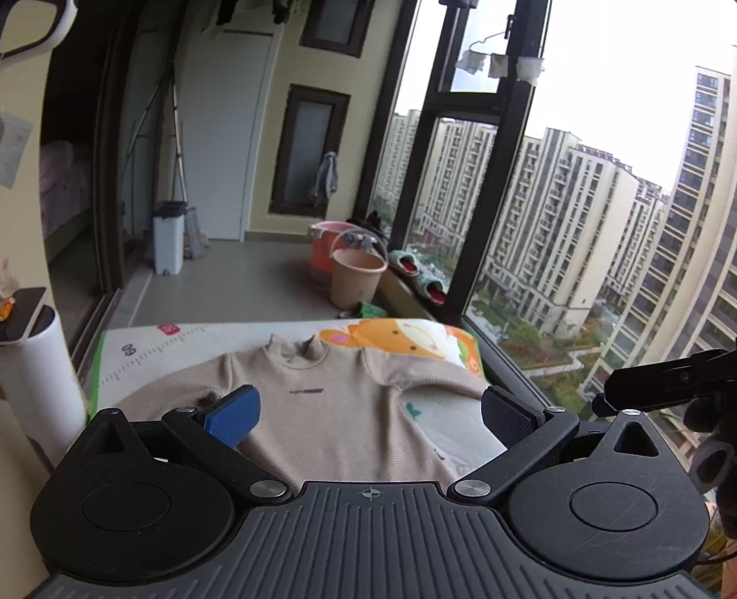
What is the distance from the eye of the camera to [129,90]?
107.5cm

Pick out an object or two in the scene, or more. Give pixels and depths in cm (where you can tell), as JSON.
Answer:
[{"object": "white cylinder", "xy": [39, 369]}, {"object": "cartoon play mat", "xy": [433, 341], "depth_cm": 79.9}, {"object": "white bin", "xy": [169, 237], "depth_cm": 173.4}, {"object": "beige finely striped long-sleeved sweater", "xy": [322, 406], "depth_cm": 53.6}]

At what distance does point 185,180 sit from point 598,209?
2394 millimetres

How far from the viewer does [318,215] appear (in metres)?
2.621

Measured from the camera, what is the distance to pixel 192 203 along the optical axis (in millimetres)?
2206

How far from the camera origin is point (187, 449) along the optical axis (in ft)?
0.239

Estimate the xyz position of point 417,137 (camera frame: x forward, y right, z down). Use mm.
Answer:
(1861, 287, -945)

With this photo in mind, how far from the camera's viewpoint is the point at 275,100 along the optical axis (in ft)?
6.845

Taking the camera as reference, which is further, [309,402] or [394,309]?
[394,309]

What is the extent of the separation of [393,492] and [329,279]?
1.994 meters

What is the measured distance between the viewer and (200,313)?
160.9cm

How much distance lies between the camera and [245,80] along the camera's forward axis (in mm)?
1912

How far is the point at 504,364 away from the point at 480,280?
0.390 m

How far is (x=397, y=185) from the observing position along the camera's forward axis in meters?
2.284

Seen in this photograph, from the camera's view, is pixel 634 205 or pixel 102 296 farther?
pixel 102 296

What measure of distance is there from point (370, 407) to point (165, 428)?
1.642 feet

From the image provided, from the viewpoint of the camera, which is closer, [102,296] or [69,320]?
[69,320]

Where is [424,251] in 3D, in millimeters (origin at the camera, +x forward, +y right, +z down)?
(1921, 312, -270)
